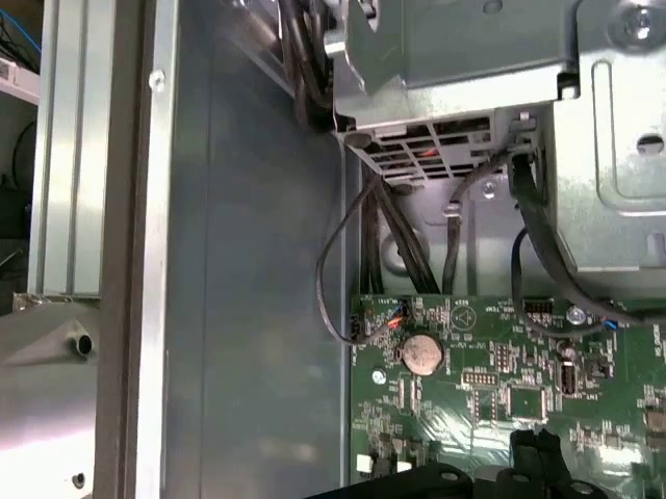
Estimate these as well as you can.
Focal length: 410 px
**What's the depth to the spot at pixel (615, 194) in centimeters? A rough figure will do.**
11 centimetres.

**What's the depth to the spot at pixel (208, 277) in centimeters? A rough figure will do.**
11 centimetres.

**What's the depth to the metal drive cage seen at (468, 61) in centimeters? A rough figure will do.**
13 centimetres.

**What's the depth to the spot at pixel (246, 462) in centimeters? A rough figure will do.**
13 centimetres.

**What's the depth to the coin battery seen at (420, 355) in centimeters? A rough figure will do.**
20 centimetres.

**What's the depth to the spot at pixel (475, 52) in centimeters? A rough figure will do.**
13 centimetres.

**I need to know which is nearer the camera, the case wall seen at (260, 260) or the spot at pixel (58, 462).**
The case wall seen at (260, 260).

